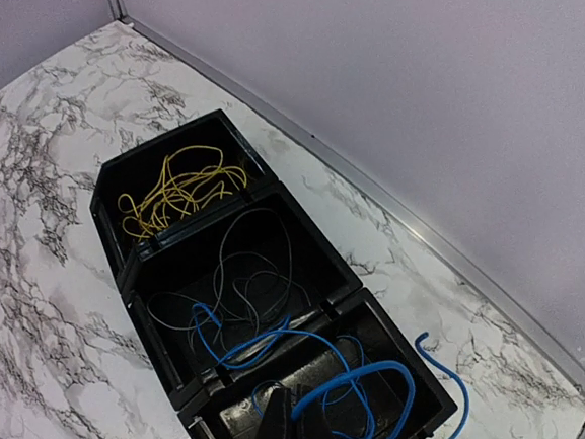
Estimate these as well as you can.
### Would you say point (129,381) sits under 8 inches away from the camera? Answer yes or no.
No

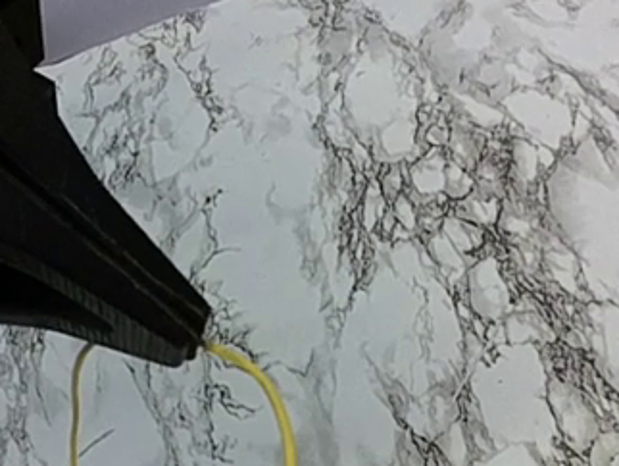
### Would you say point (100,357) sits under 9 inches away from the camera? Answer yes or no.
No

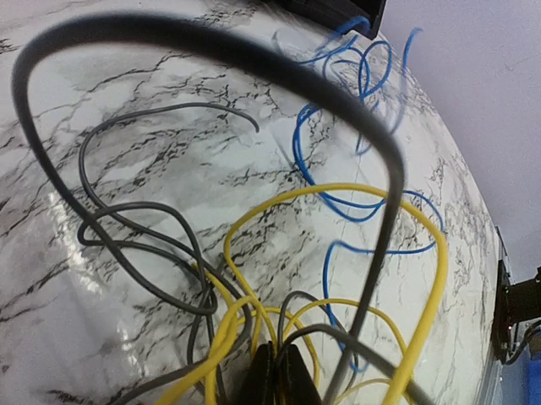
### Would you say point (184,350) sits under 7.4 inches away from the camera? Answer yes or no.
Yes

